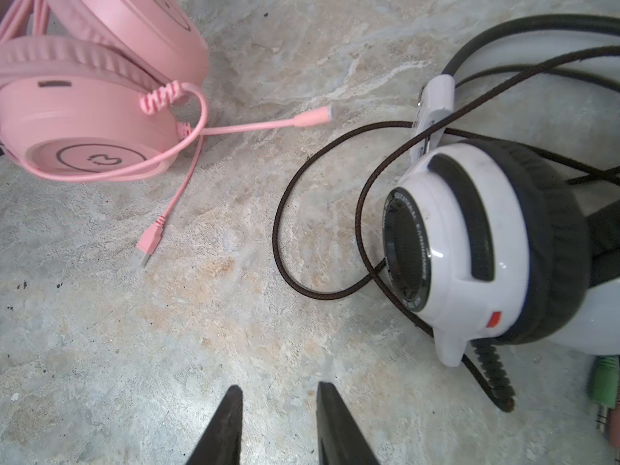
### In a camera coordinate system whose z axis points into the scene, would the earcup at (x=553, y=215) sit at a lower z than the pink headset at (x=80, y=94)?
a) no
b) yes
b) yes

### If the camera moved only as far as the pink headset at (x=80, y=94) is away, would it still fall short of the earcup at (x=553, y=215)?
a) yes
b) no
b) no

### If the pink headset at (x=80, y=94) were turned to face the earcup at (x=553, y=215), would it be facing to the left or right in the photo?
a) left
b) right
b) right

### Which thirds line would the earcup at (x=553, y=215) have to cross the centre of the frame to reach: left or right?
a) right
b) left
b) left

